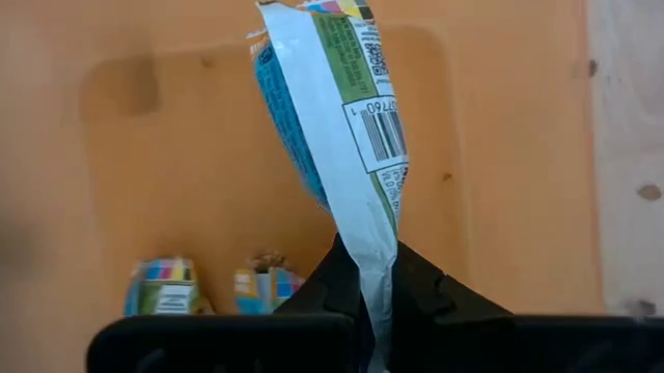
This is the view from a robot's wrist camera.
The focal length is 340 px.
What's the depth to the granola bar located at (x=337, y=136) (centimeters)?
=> Approximately 8.7 cm.
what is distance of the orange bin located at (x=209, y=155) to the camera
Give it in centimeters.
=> Approximately 15.2 cm.
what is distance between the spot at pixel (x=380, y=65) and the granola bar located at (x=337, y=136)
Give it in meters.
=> Approximately 0.027 m.
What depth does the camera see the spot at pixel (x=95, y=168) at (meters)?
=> Approximately 0.153 m.
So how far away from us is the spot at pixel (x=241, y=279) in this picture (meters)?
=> Approximately 0.134 m.
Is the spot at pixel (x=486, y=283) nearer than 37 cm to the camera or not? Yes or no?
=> Yes.
